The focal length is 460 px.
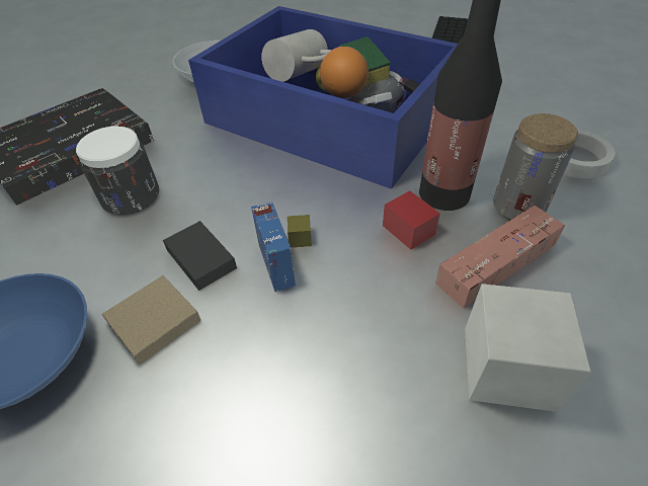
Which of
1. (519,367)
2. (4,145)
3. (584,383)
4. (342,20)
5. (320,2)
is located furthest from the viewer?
(320,2)

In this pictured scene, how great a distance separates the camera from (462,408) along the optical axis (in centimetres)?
46.8

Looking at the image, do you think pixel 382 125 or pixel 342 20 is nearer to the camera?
pixel 382 125

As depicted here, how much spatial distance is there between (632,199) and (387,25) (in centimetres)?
70.7

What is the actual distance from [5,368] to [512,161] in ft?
2.151

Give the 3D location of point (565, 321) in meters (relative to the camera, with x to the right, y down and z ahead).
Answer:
(0.229, 0.075, 0.433)

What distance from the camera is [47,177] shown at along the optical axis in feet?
2.333

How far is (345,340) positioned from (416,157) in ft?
1.198

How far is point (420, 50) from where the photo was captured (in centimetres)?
79.3

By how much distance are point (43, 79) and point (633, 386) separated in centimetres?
116.4

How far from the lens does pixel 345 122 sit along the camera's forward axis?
2.176ft

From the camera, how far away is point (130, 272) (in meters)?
0.604

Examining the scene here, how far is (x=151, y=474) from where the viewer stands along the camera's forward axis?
43.4 cm

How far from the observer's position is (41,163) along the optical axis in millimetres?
711

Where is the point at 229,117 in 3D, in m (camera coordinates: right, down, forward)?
(-0.165, -0.218, 0.795)

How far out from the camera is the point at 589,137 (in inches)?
29.16

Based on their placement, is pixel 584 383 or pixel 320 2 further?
pixel 320 2
